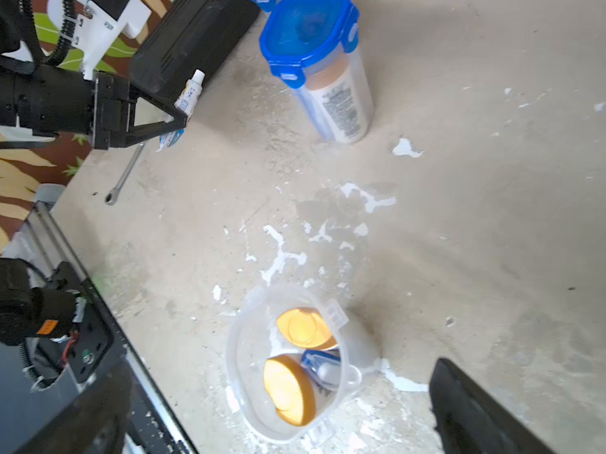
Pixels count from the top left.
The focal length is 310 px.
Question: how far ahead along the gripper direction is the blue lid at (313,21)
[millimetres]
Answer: 244 mm.

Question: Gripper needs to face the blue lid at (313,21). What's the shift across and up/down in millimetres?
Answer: 28 mm to the right and 95 mm up.

